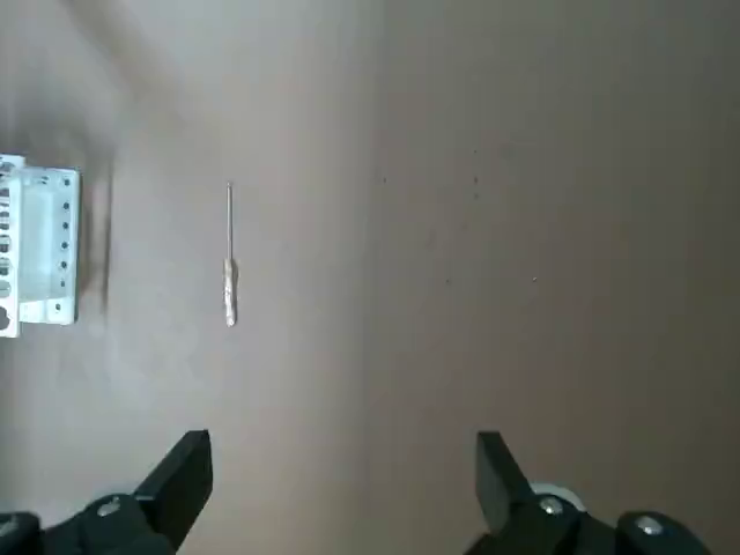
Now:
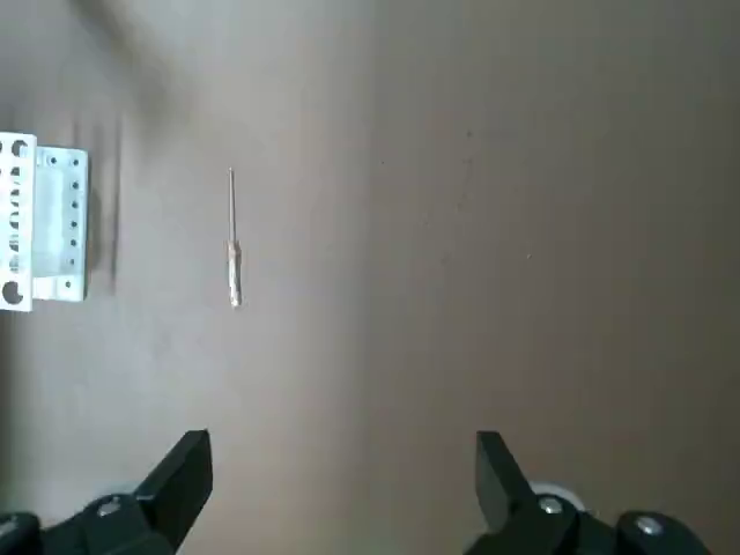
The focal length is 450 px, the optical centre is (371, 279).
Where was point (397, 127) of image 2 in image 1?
[395, 140]
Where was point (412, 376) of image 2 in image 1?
[415, 395]
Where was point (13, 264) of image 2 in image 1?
[1, 288]
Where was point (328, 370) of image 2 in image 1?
[329, 391]
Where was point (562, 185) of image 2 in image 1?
[566, 197]
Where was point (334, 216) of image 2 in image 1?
[333, 232]
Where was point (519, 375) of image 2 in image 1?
[526, 393]
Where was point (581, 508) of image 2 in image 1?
on the gripper
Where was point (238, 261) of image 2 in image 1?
[235, 279]
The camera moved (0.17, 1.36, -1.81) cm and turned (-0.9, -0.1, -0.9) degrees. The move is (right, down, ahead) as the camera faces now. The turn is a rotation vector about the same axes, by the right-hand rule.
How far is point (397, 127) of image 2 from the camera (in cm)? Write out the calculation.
In image 1: (395, 140)
Lens distortion: small
With the camera's turn undone = (395, 140) rotated by (0.9, 0.1, 0.9) degrees = (398, 133)
Parallax in y = 133 − 127 = 6 px, too small to triangulate
Depth by eye ≈ 60.3 cm
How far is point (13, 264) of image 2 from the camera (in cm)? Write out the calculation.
In image 1: (1, 288)
Lens distortion: small
With the camera's turn undone = (1, 288) rotated by (0.9, 0.1, 0.9) degrees = (2, 275)
Parallax in x = 2 − 13 = -11 px
Pixels from centre = 2 − 371 = -369 px
Depth = (focal length × move right − pixels from centre × move ahead) / parallax = (450 × 0.17 − (-369) × (-1.81)) / (-11) = (76.5 − 667.89) / (-11) = -591.39 / (-11) = 53.8 cm
